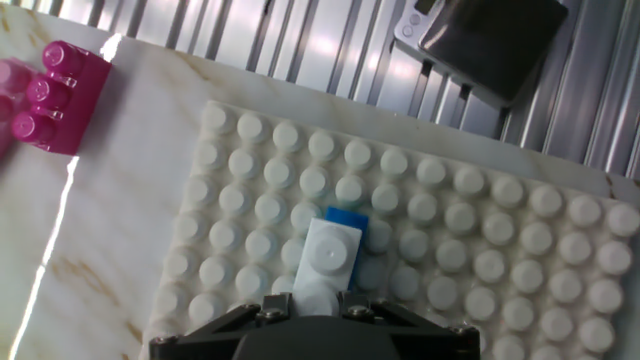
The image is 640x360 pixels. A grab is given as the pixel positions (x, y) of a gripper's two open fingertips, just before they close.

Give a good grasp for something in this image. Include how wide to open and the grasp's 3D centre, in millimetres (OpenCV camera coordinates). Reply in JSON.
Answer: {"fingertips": [[27, 82], [101, 113]], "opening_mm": 74, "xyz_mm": [-231, -70, 404]}

